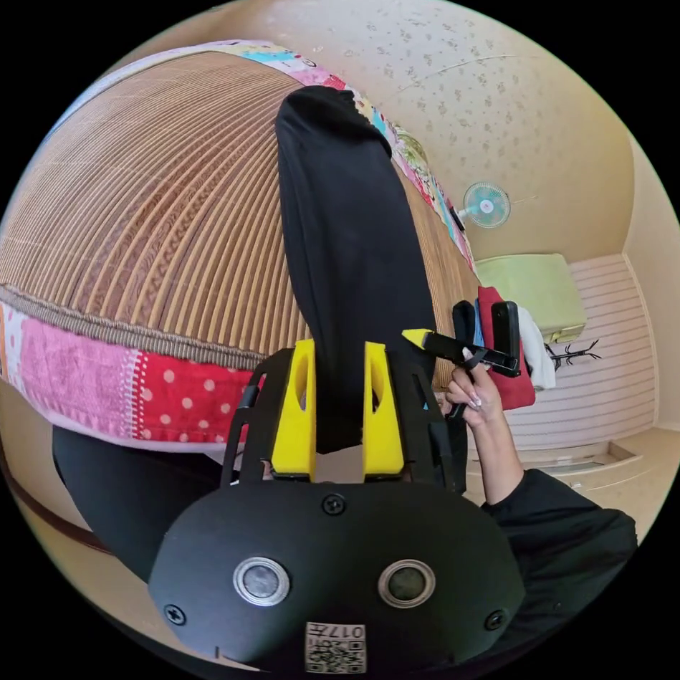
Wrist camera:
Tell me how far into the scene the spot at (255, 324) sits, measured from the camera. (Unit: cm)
Looks like 17.5 centimetres.
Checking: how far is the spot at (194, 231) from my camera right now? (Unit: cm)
Approximately 14.8 centimetres.
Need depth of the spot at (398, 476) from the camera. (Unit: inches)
The depth is 2.3 inches.
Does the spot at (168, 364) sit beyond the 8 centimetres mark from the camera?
yes
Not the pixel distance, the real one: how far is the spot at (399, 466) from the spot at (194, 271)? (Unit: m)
Just about 0.200 metres.
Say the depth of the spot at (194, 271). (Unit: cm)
14.5 centimetres from the camera.
